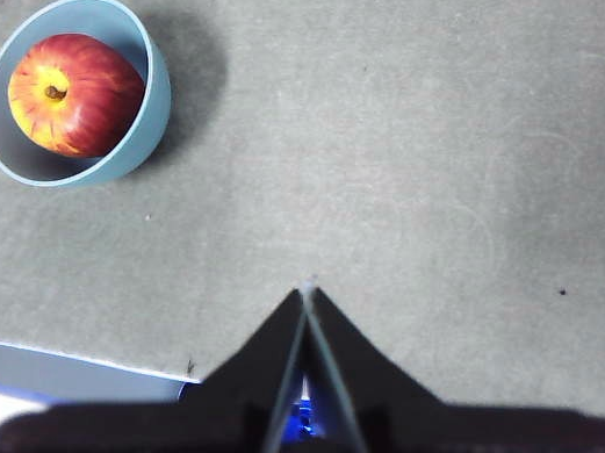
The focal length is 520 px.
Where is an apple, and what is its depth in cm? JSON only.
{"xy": [76, 92], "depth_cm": 30.1}
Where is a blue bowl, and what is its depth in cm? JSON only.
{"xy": [105, 19], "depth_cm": 33.2}
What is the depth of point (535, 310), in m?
0.268
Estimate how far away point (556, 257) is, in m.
0.270
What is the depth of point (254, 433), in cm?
6.5
